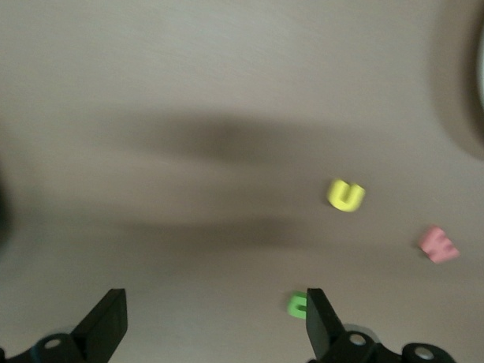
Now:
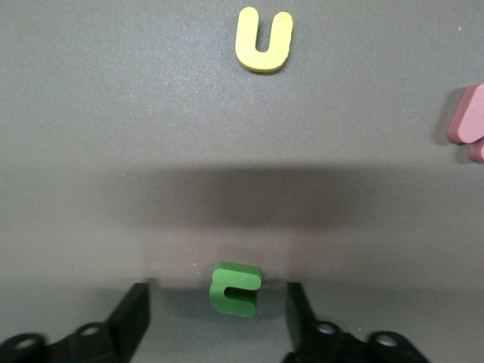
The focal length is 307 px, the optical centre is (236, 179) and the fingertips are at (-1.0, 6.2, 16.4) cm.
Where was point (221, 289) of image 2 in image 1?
[294, 305]
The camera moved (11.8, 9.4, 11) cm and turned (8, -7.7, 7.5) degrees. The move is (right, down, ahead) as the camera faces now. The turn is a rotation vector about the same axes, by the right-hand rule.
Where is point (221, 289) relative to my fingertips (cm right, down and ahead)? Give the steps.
Same point in image 1: (294, 305)
Lens distortion: small
Corrected for the turn = (294, 305) rotated by (-8, 7.7, -7.5) degrees = (365, 352)
Disparity in x = 365 - 221 = 144 px
Pixels from centre = 365 - 236 = 129 px
Depth = (focal length × move right - pixels from centre × move ahead) / disparity = (307 × 11.8 - 129 × 11) / 144 = (3622.6 - 1419) / 144 = 2203.6 / 144 = 15.3 cm
Right of the camera = (x - centre x) × depth / focal length = (221 - 236) × 15.3 / 307 = -0.7 cm
Down from the camera = (y - centre y) × depth / focal length = (289 - 179) × 15.3 / 307 = 5.5 cm
Offset = (right, down, depth) - fingertips = (-0.7, 5.5, 15.3) - (-1.0, 6.2, 16.4) = (0.3, -0.7, -1.1) cm
Would the fingertips close on that exact spot? yes
